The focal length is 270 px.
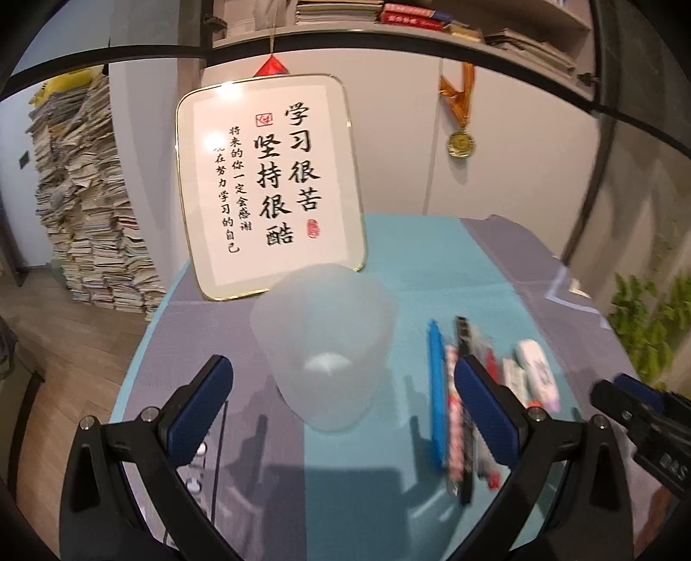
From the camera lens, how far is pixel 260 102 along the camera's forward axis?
8.83 inches

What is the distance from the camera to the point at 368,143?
0.507m

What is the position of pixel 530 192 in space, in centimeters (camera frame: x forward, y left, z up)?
(55.2, -48.8, 23.8)

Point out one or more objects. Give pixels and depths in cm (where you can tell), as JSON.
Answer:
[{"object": "frosted cup", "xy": [324, 345]}, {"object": "blue pen", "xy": [436, 389], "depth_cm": 18.8}, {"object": "framed sign", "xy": [268, 186], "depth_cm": 25.2}]

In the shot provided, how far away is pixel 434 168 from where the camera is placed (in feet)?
1.766

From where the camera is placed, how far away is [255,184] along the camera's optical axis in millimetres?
247

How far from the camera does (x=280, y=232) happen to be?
267 mm

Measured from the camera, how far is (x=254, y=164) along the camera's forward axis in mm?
242

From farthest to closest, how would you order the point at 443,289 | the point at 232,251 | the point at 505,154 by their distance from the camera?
the point at 505,154
the point at 443,289
the point at 232,251

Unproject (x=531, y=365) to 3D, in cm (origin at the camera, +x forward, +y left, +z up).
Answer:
(18.5, -16.4, -7.4)

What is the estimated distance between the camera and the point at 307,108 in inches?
9.49

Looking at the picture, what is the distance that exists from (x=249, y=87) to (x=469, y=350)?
1.139 ft

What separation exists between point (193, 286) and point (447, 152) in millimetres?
556

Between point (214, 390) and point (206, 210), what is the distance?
211 millimetres

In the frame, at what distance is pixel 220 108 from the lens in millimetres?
213

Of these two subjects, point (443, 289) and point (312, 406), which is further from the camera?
point (443, 289)

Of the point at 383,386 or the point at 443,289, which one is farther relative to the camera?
the point at 443,289

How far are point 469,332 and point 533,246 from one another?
0.881 feet
